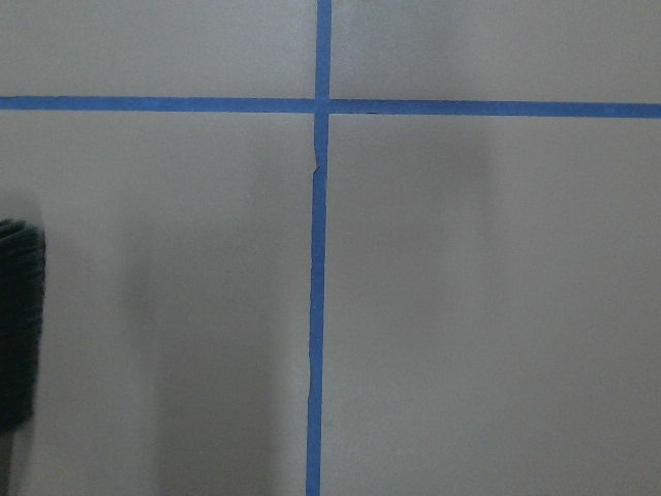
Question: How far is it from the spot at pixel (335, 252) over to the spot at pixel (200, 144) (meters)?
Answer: Approx. 0.121 m

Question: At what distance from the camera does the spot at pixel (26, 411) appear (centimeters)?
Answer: Approx. 34.2 cm

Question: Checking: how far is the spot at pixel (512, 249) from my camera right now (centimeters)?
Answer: Approx. 33.2 cm

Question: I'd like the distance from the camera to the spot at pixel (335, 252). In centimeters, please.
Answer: Approx. 33.5 cm

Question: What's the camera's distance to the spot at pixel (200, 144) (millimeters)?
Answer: Approx. 336 mm

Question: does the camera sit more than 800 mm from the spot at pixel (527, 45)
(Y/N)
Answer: N

